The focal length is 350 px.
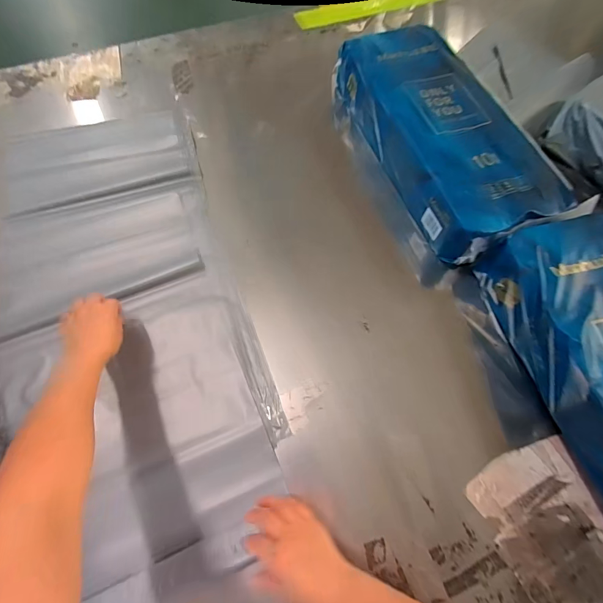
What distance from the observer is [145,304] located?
59.2cm

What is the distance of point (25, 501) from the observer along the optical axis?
0.874 feet

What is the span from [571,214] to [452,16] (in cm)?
74.6

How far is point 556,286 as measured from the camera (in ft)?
1.71

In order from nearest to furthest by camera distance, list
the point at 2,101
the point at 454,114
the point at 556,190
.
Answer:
the point at 556,190, the point at 454,114, the point at 2,101

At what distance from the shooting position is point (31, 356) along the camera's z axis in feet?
1.79

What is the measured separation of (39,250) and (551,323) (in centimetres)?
83.0

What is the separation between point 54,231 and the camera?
0.61 metres

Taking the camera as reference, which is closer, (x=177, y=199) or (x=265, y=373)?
(x=265, y=373)

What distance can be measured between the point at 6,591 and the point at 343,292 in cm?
57.9

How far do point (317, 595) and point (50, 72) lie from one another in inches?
45.00

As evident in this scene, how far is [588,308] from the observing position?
0.50 m

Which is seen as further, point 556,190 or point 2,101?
point 2,101

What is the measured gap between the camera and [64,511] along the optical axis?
0.28 m

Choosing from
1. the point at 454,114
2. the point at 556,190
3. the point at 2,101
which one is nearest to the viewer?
the point at 556,190

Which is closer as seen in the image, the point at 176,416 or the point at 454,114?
the point at 176,416

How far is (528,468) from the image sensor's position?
0.52 meters

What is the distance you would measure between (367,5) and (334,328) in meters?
0.89

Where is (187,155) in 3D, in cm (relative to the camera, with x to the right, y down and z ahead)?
(-24.3, -31.2, 73.7)

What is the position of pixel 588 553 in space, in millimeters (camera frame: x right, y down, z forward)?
(401, 351, 483)

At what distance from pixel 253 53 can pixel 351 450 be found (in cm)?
93.4

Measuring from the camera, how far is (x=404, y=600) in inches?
13.79

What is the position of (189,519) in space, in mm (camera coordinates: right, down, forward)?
(-156, 306, 485)
